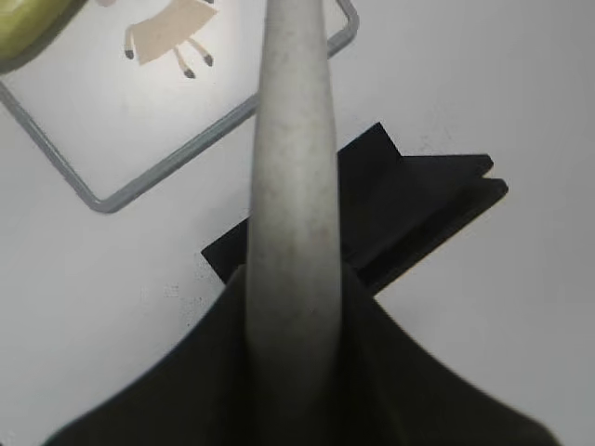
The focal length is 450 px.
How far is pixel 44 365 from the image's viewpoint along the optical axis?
31.7 cm

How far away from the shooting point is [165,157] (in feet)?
1.013

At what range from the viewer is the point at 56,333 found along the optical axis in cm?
31.5

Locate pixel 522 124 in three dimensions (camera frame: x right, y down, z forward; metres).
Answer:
(0.169, -0.062, 0.348)

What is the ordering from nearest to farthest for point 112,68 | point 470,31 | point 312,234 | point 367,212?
1. point 312,234
2. point 367,212
3. point 112,68
4. point 470,31

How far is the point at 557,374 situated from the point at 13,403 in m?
0.415

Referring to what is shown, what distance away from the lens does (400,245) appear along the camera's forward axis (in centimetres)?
21.5

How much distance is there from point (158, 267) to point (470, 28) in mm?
281

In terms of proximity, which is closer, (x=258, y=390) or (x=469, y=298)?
(x=258, y=390)

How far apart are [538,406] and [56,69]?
443mm

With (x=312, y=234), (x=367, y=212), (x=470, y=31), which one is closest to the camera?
(x=312, y=234)

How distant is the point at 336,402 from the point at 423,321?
0.292 m

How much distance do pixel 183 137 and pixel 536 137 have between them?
263 mm

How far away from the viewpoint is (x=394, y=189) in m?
0.277

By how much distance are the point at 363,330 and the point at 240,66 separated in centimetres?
25.8

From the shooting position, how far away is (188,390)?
0.221 feet

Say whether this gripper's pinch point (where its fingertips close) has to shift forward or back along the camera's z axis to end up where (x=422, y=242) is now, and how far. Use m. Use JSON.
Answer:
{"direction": "forward", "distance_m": 0.095}

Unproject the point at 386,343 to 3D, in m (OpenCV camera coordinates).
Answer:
(0.015, 0.024, 0.081)

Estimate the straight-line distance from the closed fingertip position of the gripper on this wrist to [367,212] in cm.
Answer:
15.7

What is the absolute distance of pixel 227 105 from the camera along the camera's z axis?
31.1cm

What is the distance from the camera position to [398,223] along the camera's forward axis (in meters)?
0.224

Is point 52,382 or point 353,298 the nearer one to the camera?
point 353,298

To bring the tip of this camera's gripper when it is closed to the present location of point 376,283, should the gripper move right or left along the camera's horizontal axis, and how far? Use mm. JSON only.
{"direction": "right", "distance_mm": 37}

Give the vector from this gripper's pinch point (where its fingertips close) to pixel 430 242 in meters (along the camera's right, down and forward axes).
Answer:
(0.063, -0.008, 0.095)

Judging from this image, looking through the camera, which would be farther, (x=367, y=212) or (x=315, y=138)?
(x=367, y=212)

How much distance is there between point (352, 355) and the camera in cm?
8.2

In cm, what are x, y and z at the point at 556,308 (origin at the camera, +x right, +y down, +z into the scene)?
(20.8, 8.2, 37.2)
